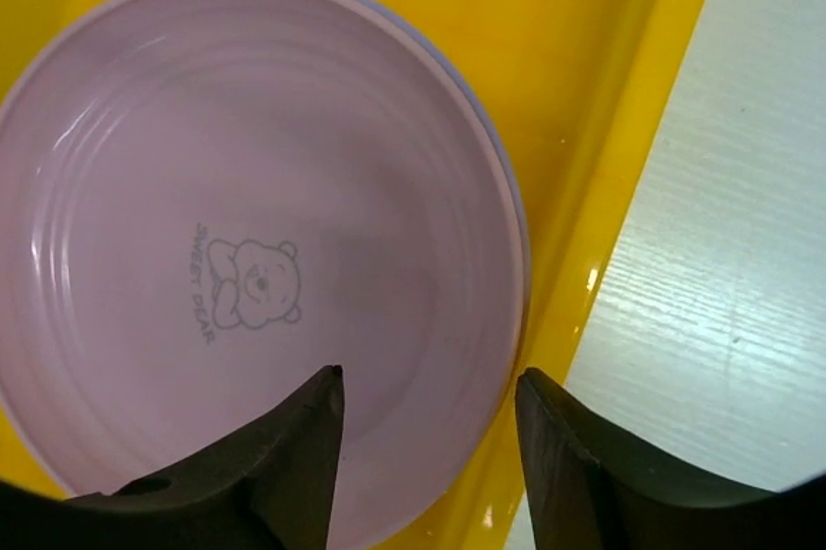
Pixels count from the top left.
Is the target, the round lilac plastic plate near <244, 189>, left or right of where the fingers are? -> Left.
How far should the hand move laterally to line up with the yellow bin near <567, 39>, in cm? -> Right: 5.1 cm.
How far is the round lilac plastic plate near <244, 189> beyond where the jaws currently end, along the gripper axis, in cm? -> 7.6 cm.
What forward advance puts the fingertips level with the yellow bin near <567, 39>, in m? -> 0.123 m.
